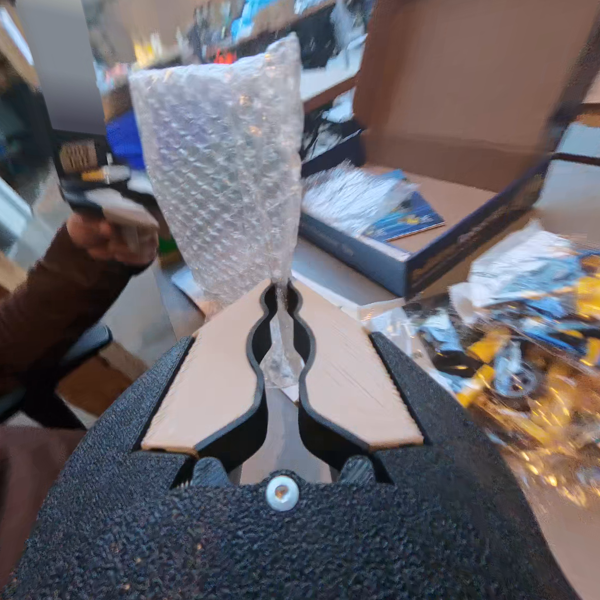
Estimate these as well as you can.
measured depth of the surface at x=488, y=194 (metres): 0.42
camera proximity the surface at x=293, y=183 vs the surface at x=282, y=338: surface at x=293, y=183
the surface at x=189, y=259 depth value (metres): 0.17
the surface at x=597, y=81 vs the surface at x=460, y=410 nearer camera: surface at x=460, y=410
real distance the surface at x=460, y=410 to the surface at x=293, y=183 (metres): 0.10
